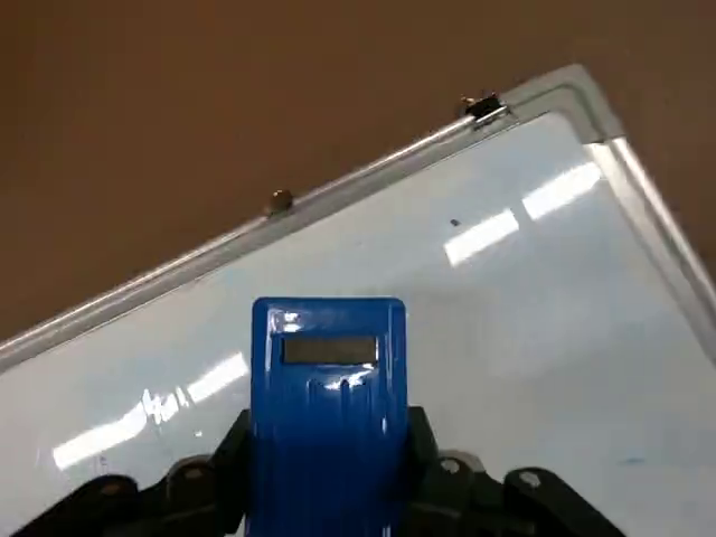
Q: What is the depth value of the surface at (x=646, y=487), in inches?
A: 8.0 in
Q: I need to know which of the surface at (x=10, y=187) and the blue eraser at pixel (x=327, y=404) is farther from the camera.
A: the surface at (x=10, y=187)
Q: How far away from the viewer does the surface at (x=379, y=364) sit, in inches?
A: 5.2 in
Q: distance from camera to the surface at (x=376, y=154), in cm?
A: 24.4 cm
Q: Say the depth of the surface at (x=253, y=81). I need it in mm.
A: 259 mm
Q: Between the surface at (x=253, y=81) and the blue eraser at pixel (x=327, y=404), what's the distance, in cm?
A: 20.8 cm
